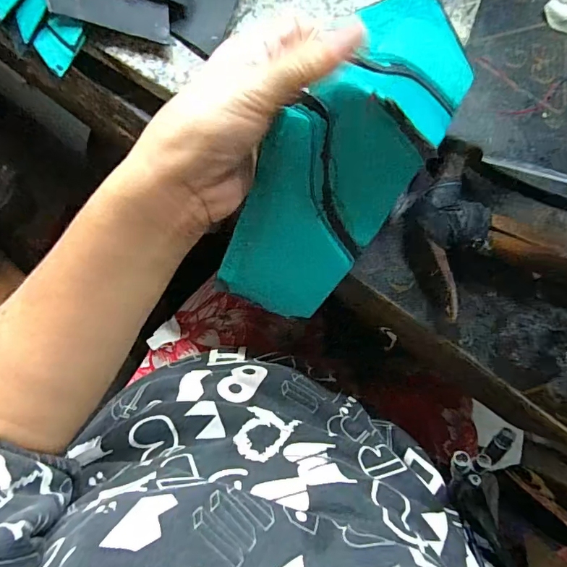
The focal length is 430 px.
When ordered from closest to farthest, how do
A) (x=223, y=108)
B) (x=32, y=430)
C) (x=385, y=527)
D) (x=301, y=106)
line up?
(x=223, y=108) → (x=301, y=106) → (x=32, y=430) → (x=385, y=527)

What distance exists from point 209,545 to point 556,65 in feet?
1.321

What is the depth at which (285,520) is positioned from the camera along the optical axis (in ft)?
0.768

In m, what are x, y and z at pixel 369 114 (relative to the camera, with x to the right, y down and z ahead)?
(0.041, -0.081, 0.205)

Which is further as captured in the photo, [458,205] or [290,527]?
[458,205]

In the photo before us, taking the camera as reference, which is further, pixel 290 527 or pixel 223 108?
pixel 290 527

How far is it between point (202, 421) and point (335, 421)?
0.104 m

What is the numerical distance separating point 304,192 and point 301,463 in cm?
18.3

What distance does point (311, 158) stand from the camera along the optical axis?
229 millimetres

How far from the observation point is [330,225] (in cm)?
24.8

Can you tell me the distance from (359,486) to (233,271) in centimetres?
16.7

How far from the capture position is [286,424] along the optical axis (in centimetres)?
31.8

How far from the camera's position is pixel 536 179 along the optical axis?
310 millimetres

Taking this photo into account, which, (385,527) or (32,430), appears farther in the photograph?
(385,527)

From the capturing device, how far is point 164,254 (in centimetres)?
22.7

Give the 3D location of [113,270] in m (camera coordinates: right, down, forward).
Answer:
(-0.089, -0.007, 0.223)

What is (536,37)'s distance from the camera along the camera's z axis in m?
0.334

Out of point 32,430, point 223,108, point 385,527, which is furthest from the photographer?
point 385,527

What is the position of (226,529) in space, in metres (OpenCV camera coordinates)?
(-0.029, 0.122, 0.215)

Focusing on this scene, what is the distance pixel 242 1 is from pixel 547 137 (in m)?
0.242

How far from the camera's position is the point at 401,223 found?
303 millimetres

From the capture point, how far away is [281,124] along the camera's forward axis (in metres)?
0.227

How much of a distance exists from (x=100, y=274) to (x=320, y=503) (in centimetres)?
19.2
